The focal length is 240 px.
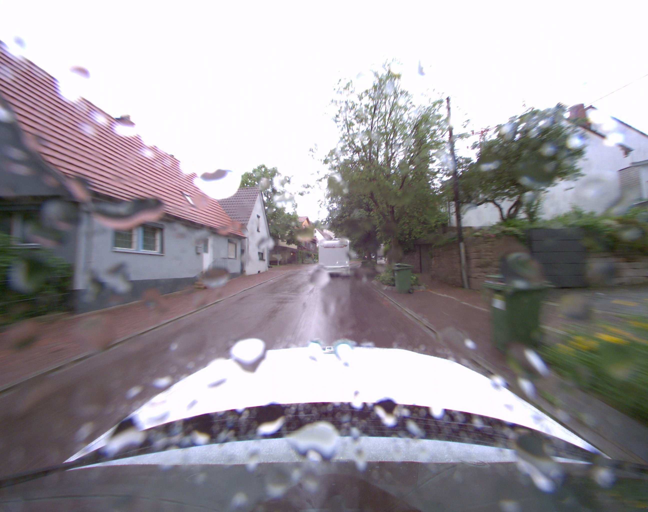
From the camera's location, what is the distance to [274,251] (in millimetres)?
39261

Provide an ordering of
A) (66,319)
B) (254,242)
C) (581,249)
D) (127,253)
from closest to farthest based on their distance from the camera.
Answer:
(66,319)
(127,253)
(581,249)
(254,242)

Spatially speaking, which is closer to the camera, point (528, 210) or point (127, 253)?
point (127, 253)

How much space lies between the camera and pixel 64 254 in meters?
6.46

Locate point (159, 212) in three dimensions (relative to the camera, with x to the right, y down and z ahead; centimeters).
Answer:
(-623, -153, 893)

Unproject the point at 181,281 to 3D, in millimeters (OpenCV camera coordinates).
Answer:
(-6303, 1141, 10389)

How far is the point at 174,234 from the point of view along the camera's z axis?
10.0 meters

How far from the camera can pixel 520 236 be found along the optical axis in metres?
9.52

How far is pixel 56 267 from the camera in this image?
6055 mm

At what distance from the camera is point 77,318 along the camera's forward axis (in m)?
6.01

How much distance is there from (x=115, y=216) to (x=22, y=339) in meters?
3.94

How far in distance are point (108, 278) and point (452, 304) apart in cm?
1015

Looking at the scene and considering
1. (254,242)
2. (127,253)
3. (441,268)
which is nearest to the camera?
(127,253)

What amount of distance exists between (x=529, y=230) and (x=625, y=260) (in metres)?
3.57

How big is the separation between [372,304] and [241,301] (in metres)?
4.44

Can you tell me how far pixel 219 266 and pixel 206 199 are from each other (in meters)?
5.61

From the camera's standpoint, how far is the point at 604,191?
47.6ft

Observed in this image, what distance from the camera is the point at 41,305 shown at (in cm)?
591

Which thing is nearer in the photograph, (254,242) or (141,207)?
(141,207)

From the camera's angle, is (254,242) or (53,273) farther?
(254,242)

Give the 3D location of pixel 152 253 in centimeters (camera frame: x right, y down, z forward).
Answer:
(-643, -5, 885)

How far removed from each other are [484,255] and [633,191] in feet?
41.8

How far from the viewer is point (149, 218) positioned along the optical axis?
8.77m
